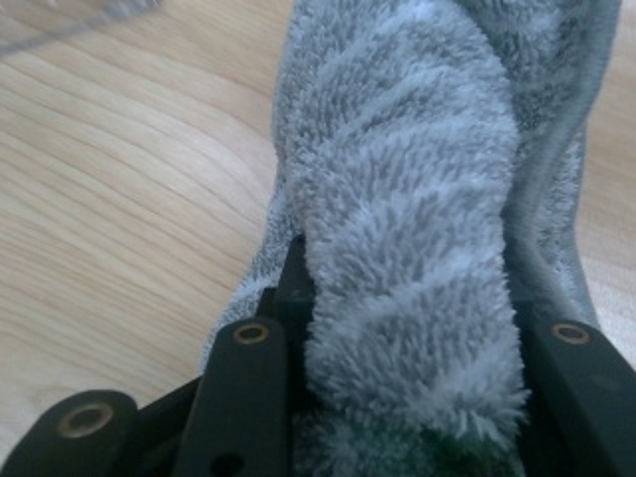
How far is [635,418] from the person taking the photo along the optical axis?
0.166ft

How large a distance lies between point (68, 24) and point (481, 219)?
20.1 cm

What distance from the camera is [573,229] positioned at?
0.141m

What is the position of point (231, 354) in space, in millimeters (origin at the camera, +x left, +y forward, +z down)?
(13, 68, 18)

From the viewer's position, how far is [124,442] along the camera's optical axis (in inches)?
2.20

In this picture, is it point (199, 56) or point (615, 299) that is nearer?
point (615, 299)

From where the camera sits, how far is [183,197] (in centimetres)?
16.3

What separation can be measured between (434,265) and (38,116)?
0.179 metres

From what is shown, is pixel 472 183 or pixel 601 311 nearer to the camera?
pixel 472 183

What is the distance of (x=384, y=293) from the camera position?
0.071m

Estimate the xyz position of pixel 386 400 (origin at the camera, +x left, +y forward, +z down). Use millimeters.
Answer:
(-11, 67, 25)

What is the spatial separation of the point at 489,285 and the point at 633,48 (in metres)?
0.156

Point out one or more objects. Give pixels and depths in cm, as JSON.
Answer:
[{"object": "organizer", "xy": [34, 24], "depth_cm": 19.3}, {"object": "fluffy grey towel", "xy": [412, 229], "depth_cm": 7.3}]

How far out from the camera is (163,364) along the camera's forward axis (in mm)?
147

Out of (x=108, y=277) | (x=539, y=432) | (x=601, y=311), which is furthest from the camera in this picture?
(x=108, y=277)

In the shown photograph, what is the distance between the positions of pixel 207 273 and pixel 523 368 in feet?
0.365

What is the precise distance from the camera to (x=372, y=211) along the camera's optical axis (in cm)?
7.6

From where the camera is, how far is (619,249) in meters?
0.141
